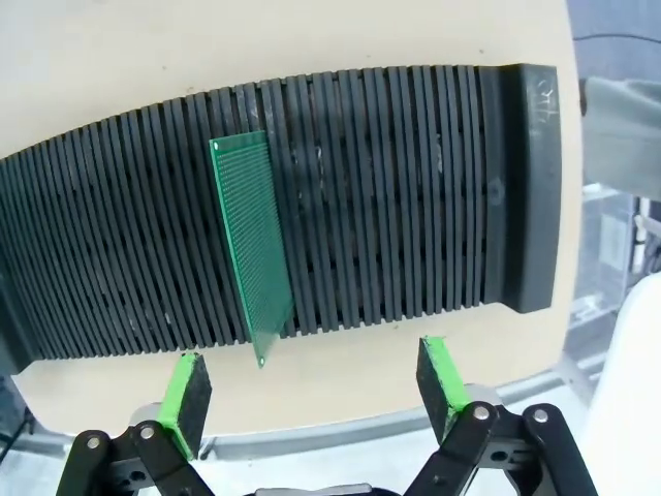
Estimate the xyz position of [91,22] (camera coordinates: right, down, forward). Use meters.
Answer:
(-0.176, -0.172, 0.195)

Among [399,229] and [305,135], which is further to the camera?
[399,229]

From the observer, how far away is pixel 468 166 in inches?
9.31

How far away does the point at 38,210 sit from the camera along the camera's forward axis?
0.713ft

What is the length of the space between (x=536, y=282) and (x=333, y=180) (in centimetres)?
16.5

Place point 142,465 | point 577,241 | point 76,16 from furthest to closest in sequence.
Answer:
point 577,241 → point 76,16 → point 142,465

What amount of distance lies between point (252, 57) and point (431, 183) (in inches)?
5.76

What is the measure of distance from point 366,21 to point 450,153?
10.8 centimetres

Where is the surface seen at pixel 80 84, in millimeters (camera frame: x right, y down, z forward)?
(-185, -127, 211)

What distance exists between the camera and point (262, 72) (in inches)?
8.89

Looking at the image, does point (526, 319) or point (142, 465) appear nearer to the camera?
point (142, 465)

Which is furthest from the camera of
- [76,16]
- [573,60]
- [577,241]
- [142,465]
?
[577,241]

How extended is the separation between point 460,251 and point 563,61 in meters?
0.185

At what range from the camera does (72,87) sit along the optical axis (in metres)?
0.210

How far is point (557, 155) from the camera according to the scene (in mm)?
215

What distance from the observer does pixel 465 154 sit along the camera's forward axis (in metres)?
0.234

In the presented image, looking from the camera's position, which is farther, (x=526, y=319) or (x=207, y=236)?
(x=526, y=319)

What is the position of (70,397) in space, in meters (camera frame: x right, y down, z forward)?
(-0.267, 0.145, 0.299)

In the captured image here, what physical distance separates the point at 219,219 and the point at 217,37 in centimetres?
12.5

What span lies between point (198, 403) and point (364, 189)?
16.7 centimetres

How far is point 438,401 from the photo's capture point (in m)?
0.106

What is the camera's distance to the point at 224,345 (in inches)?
10.72

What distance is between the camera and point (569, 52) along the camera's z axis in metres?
0.232
